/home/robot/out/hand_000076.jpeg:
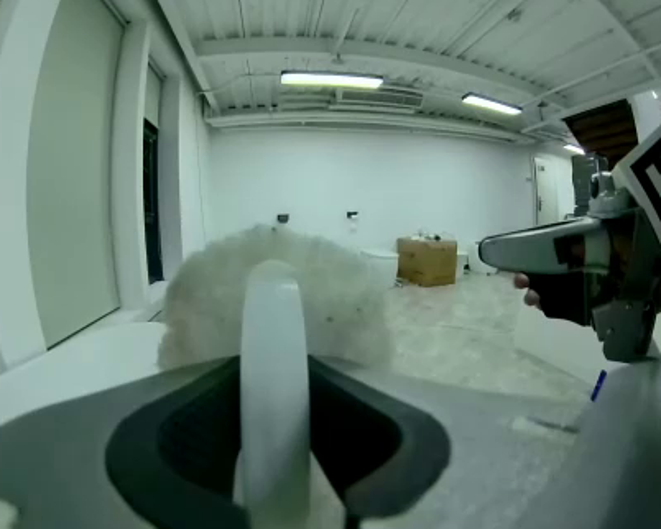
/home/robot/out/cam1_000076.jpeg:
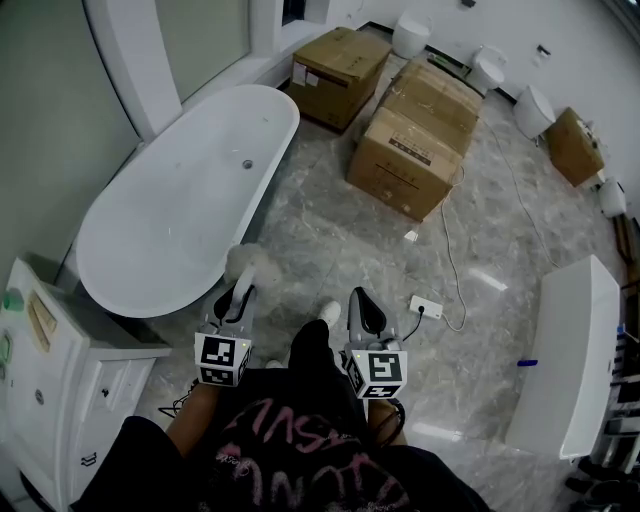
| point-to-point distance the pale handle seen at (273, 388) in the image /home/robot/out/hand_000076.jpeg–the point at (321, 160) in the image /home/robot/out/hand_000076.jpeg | 3.73 meters |
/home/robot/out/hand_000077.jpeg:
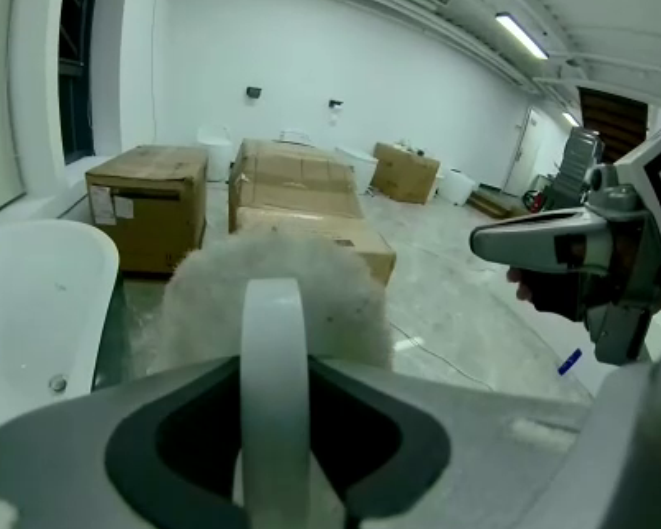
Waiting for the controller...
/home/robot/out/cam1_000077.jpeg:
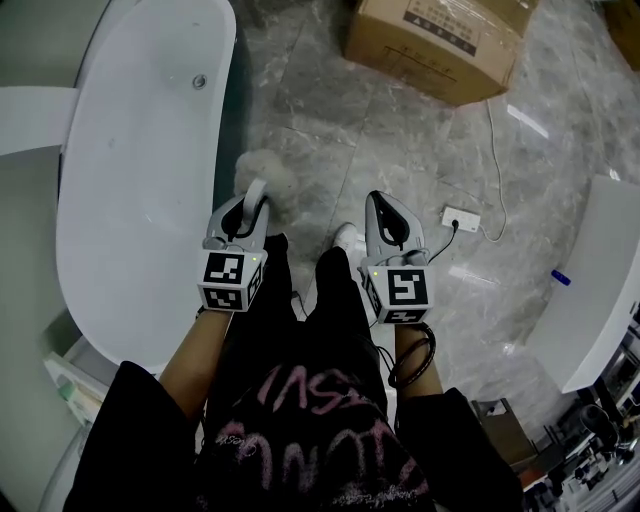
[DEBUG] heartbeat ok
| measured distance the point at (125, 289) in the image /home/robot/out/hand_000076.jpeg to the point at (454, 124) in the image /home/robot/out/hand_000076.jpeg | 4.65 meters |
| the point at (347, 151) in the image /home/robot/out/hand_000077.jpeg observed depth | 2.83 meters |
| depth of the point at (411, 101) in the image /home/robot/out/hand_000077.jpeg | 3.12 meters |
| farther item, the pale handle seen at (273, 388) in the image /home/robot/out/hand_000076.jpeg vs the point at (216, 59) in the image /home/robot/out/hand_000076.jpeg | The point at (216, 59) in the image /home/robot/out/hand_000076.jpeg |
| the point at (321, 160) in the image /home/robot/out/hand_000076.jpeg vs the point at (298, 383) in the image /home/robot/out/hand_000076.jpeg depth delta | 3.38 meters |
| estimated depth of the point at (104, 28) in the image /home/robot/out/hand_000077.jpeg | 0.69 meters |
